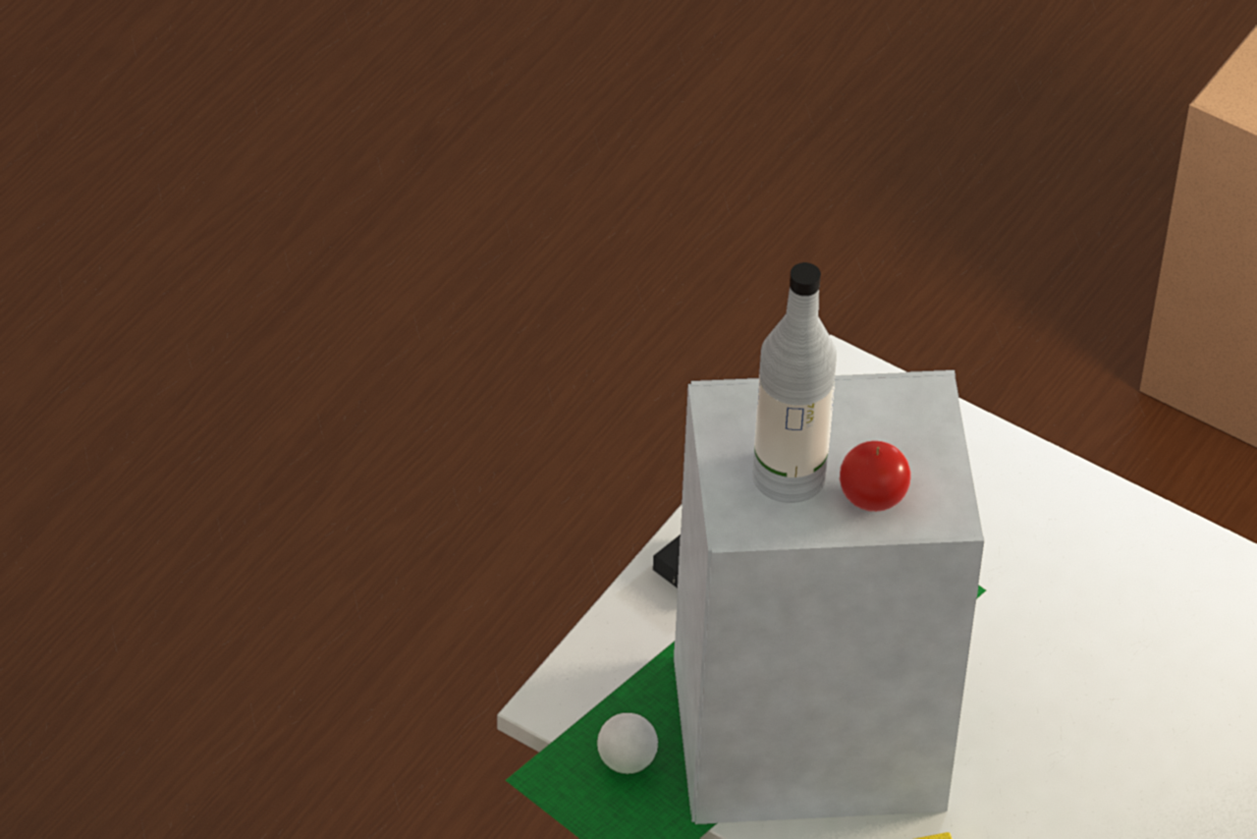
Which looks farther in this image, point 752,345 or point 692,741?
point 752,345

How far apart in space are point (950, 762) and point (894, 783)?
0.068m

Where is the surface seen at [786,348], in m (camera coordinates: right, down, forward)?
(0.156, -0.071, 4.073)

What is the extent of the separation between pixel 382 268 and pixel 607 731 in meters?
1.865

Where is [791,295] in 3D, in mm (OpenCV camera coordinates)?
(160, -122, 4037)

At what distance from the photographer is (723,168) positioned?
6433 millimetres

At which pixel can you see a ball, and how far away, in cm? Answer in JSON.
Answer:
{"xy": [628, 743], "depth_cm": 451.7}

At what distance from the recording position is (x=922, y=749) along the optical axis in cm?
445.0

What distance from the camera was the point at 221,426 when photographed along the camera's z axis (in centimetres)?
604.6

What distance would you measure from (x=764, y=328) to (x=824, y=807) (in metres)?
1.782

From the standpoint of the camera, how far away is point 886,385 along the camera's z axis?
433.4 centimetres

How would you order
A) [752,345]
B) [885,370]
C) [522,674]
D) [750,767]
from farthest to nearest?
[752,345]
[522,674]
[885,370]
[750,767]

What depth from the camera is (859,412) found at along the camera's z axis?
4308mm

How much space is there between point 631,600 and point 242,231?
176.6cm

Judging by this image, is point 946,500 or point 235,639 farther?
point 235,639

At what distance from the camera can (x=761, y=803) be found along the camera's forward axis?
450.1cm

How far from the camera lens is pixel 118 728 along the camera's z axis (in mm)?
5671

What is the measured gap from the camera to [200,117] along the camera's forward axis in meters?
6.480
